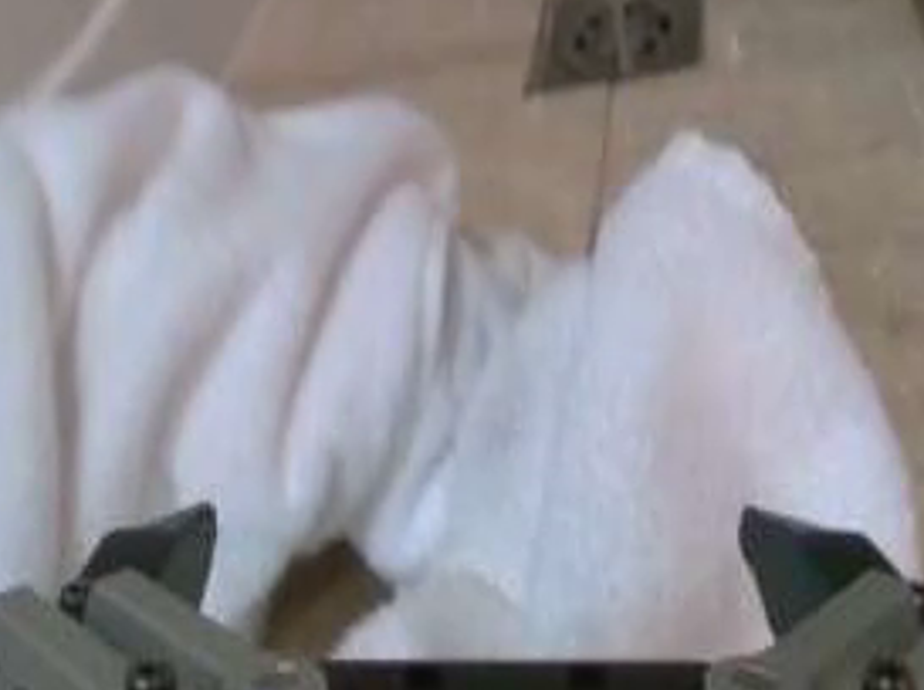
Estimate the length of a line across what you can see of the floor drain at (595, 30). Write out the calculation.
Actual size ≈ 10.0 cm
Edges: (533, 44), (702, 8)
Apparent size = √((702 − 533)² + (44 − 8)²) = 173 px
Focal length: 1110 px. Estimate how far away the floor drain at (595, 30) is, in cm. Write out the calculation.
Depth = focal length × actual size / apparent size = 1110 × 10.0 / 173 = 64.2 cm
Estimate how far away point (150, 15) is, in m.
0.703
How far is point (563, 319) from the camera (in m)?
0.357
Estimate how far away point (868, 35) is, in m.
0.574
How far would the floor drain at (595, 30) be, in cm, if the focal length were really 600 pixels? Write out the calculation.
Depth = focal length × actual size / apparent size = 600 × 10.0 / 173 = 34.7 cm
